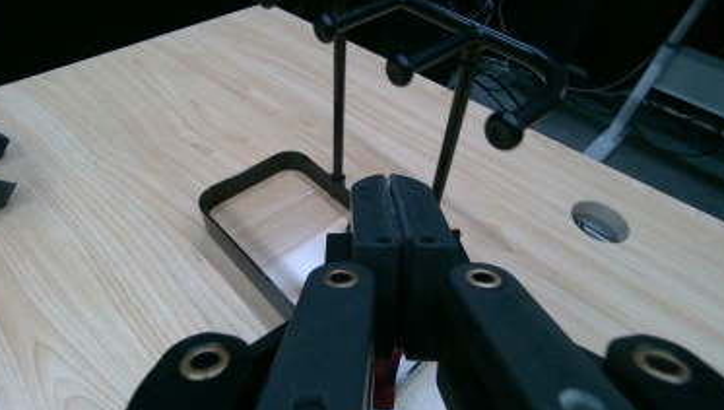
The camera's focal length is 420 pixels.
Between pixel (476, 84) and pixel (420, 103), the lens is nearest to pixel (420, 103).
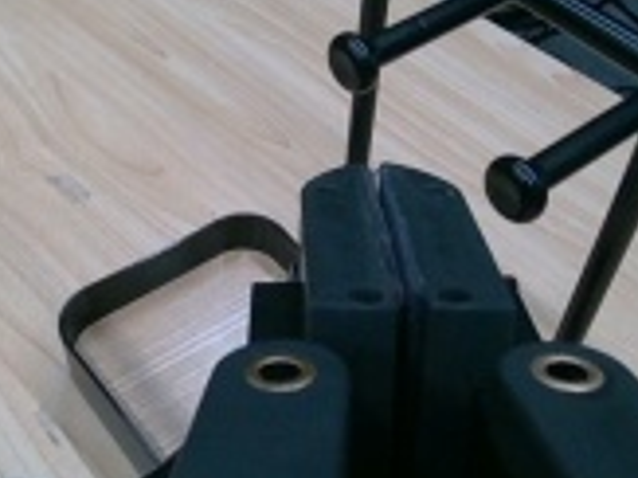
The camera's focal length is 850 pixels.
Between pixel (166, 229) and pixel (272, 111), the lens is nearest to pixel (166, 229).
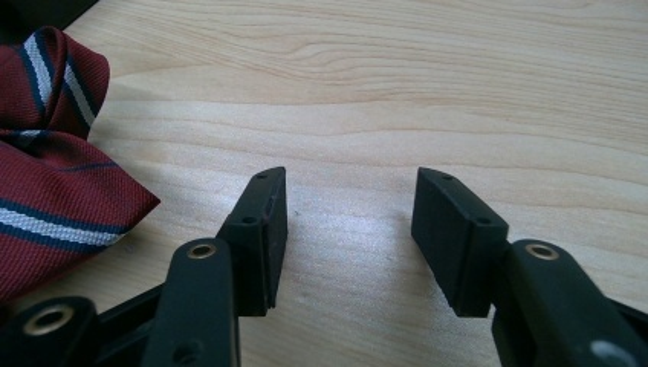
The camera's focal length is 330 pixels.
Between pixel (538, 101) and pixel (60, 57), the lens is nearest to pixel (60, 57).
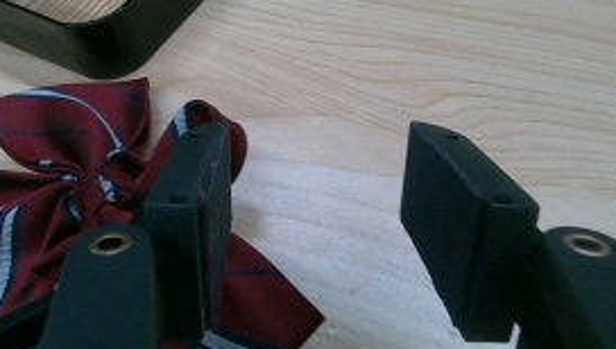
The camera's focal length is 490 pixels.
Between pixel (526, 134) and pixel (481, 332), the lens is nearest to pixel (481, 332).
